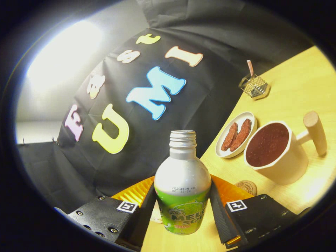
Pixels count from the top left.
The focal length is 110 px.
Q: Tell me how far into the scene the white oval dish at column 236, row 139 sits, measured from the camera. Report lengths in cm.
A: Roughly 31.1 cm from the viewpoint.
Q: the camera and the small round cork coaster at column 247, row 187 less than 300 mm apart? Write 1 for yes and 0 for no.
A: 1
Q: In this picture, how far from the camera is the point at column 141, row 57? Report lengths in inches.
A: Roughly 29.0 in from the viewpoint.
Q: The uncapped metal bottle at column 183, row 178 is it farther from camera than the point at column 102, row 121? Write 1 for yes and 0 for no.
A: 0
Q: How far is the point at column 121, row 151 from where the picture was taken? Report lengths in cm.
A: Approximately 68.0 cm.
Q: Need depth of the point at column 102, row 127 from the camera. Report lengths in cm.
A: Roughly 71.2 cm from the viewpoint.
